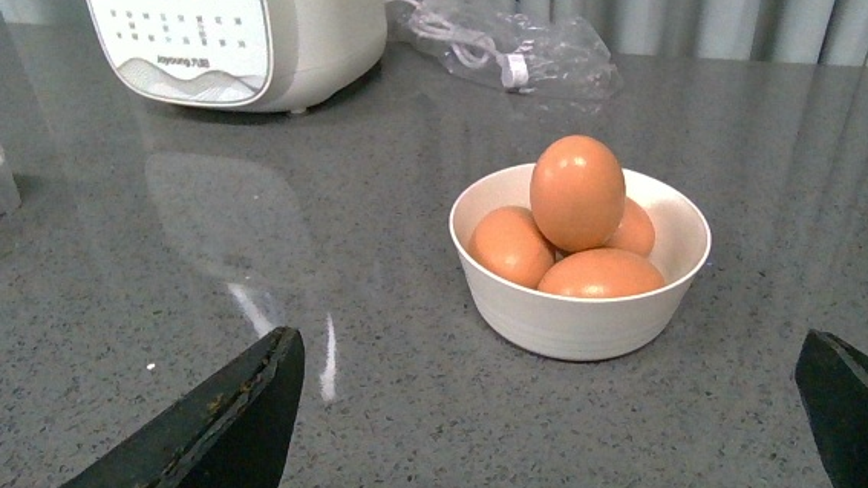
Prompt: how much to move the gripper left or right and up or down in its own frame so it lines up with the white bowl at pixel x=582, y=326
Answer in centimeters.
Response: right: 2.8 centimeters, down: 9.0 centimeters

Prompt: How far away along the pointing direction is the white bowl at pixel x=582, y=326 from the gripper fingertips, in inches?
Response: 4.3 inches

